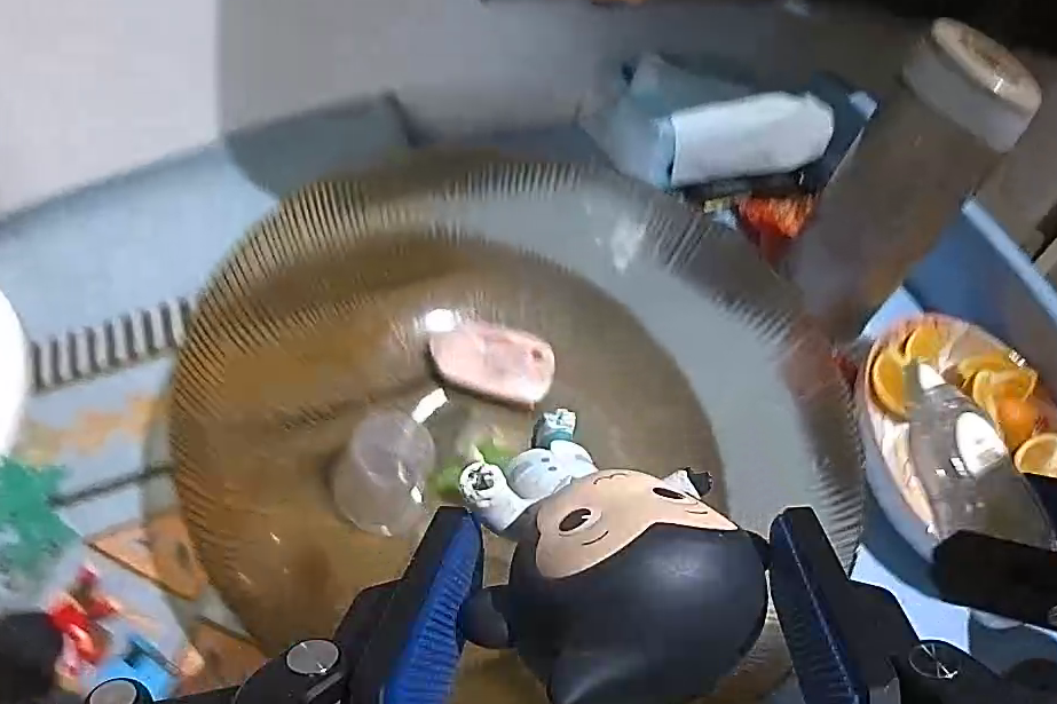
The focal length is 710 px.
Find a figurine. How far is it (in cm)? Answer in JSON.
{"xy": [630, 603], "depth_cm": 9.8}
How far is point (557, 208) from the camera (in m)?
0.358
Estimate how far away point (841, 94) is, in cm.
49.4
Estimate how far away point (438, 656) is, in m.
0.096
